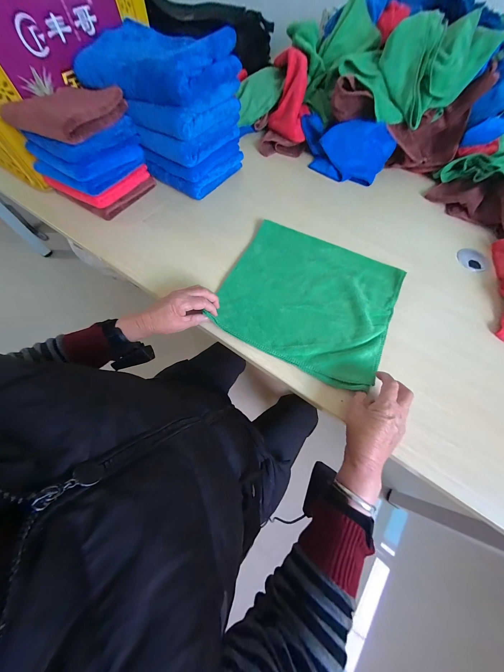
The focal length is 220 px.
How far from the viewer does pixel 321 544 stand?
26.5 centimetres

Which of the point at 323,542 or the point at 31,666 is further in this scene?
the point at 323,542

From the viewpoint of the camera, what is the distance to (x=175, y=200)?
1.909 ft

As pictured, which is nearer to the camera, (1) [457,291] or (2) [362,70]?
(1) [457,291]

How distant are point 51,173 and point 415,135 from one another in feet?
3.134

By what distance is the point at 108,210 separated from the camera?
1.701ft

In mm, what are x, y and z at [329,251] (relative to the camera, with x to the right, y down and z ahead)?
(177, -193, 513)

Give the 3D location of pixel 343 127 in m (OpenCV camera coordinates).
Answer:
(0.252, -0.574, 0.615)

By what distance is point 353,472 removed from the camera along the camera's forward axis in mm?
286

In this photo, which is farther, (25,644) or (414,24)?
(414,24)

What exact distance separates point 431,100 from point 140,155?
75.7 cm

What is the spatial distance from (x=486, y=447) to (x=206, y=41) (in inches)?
34.66

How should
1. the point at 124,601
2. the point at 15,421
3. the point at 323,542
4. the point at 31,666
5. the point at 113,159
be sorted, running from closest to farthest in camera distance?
1. the point at 31,666
2. the point at 124,601
3. the point at 15,421
4. the point at 323,542
5. the point at 113,159

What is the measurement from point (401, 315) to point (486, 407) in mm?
206

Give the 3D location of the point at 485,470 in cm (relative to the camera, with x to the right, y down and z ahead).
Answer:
(36.8, 21.2, 35.2)

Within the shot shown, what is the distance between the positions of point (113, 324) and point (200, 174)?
405 millimetres

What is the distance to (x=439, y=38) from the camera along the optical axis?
0.534m

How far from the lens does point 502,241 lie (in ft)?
1.781

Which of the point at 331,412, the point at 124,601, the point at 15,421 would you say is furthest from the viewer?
the point at 331,412

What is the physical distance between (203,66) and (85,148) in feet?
0.893

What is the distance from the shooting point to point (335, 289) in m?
0.465

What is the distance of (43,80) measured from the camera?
1.576 feet

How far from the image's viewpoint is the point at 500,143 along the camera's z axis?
61.8 cm
